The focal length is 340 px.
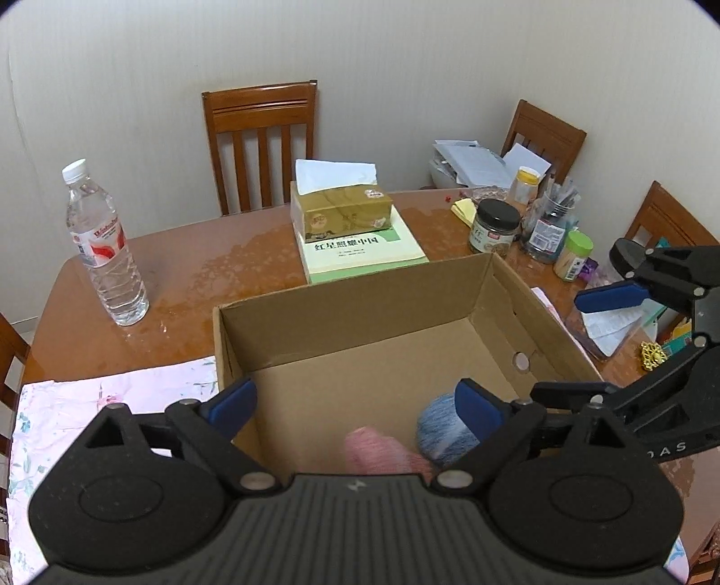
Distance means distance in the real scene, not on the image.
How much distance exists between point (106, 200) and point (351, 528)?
1.332ft

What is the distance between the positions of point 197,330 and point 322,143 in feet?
3.260

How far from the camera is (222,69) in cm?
82.8

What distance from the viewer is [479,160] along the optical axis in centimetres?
109.2

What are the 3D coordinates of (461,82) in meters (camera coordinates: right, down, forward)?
(0.424, -0.884, 1.085)

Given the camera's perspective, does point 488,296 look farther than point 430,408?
Yes

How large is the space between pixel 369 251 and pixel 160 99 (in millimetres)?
964

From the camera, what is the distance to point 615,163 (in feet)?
2.743

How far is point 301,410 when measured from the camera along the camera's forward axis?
317 mm

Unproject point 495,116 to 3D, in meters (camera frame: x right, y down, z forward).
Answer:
(0.618, -0.826, 1.226)

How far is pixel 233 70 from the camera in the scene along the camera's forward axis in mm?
846

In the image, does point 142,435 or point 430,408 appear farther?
point 430,408

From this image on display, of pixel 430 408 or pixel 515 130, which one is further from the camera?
pixel 515 130

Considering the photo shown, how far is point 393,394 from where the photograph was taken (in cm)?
33.6

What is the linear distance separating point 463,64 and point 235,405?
1.416 metres

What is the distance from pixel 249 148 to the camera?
104.9 centimetres

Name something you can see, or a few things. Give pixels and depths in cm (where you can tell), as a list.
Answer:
- pen holder (551, 225): 46.7 cm
- water bottle (105, 252)
- pink yarn ball (378, 454)
- open cardboard box (351, 315): 33.1 cm
- pink floral cloth (103, 400)
- tissue box (342, 211): 45.1 cm

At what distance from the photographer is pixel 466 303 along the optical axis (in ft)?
1.267
